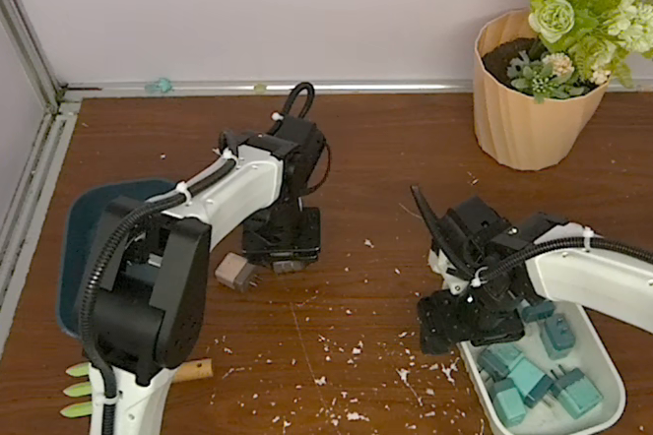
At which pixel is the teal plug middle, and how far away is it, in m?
(529, 382), 0.870 m
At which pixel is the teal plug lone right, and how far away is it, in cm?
(557, 337), 89.1 cm
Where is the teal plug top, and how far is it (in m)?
(509, 404), 0.842 m
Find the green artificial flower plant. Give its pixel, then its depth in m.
(589, 10), 0.943 m
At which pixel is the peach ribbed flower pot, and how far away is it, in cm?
(516, 128), 103.4 cm
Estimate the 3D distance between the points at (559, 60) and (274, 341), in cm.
54.6
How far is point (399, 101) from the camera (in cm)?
121.6
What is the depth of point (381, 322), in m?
0.969
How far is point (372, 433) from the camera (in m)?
0.864
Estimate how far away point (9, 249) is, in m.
1.082
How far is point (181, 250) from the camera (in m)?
0.578
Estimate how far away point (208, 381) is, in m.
0.899
